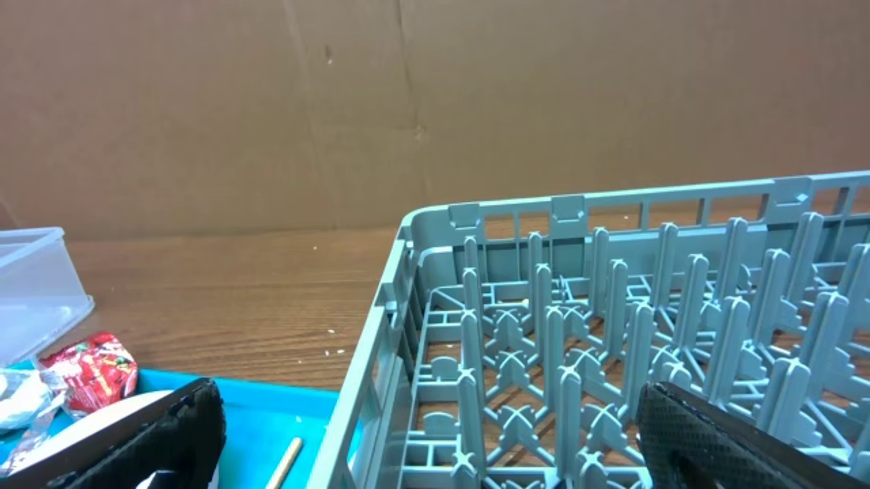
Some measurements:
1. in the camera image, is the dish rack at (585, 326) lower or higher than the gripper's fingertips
In the camera image, the dish rack at (585, 326) appears higher than the gripper's fingertips.
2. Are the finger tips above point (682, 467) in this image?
Yes.
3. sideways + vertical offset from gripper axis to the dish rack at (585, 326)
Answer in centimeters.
Go 12.5cm to the right and 14.2cm down.
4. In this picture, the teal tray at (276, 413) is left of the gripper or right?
Hmm, left.
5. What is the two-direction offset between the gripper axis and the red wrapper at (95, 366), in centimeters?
Move 29.2cm to the left and 18.3cm down.
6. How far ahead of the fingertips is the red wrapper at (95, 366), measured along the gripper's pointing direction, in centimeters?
Around 22.5cm forward.
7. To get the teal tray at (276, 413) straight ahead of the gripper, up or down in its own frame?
Move down.
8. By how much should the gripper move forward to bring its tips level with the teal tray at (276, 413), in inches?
Roughly 7.2in ahead of the tips.
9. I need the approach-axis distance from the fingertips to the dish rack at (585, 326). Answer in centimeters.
It's 22.9cm.
